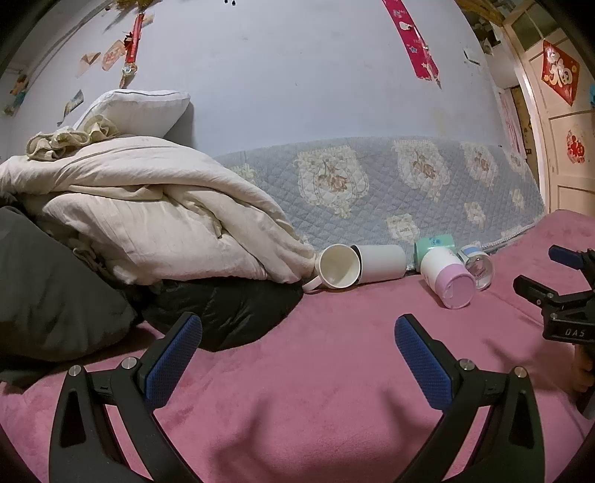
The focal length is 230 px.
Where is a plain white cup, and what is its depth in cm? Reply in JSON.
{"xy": [337, 265], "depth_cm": 42.7}
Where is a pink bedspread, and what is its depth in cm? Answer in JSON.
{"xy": [321, 401], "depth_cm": 16.8}
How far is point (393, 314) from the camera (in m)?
0.31
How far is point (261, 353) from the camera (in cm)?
25.5
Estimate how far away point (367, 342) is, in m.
0.25
